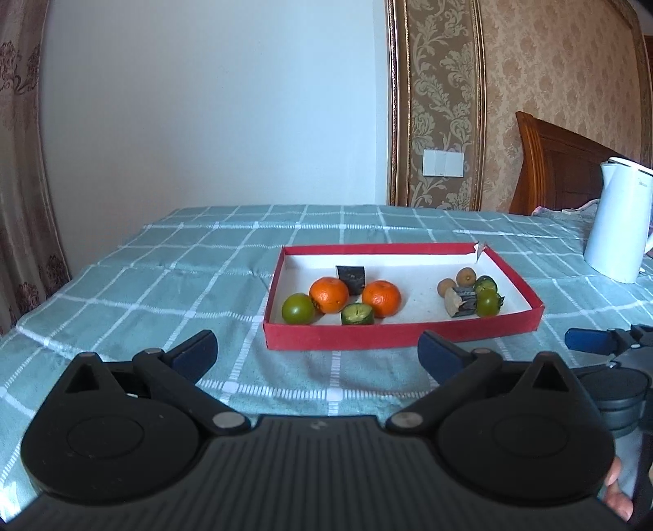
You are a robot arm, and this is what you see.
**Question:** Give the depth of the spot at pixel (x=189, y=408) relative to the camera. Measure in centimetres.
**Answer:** Looks like 6.2 cm.

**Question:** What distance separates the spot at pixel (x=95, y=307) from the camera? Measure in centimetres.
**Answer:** Depth: 33.8 cm.

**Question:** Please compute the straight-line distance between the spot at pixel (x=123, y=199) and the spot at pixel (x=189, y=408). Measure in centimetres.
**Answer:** Around 105.2 cm, point to point.

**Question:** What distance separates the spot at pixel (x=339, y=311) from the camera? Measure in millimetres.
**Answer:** 329 mm, roughly.

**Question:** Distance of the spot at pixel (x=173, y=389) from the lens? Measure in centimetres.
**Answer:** That's 6.9 cm.

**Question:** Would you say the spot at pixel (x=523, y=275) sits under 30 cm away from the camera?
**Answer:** No.

